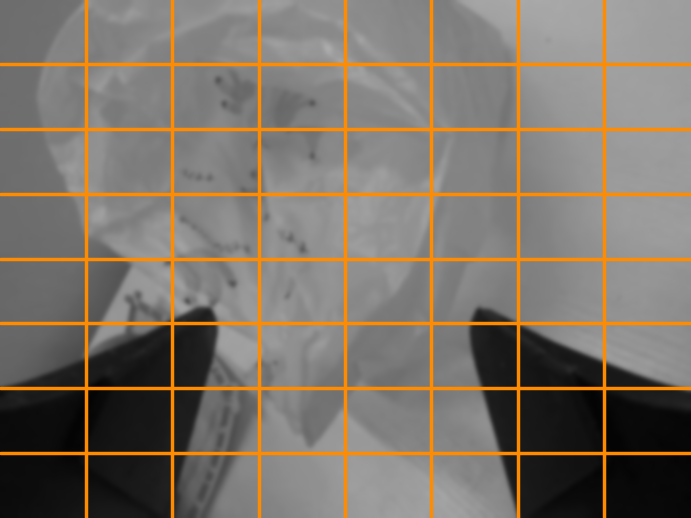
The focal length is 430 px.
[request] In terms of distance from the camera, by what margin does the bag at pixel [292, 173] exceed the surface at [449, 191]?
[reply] 19.4 cm
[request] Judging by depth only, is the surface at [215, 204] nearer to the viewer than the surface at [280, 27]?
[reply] No
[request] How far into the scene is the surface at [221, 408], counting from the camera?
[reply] 33.2 cm
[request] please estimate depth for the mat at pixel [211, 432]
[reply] 34.7 cm
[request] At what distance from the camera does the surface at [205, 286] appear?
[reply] 32.8 cm
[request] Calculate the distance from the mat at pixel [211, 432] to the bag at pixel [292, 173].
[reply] 22.3 cm
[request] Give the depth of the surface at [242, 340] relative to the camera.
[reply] 37.3 cm
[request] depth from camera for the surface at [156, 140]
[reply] 33.6 cm
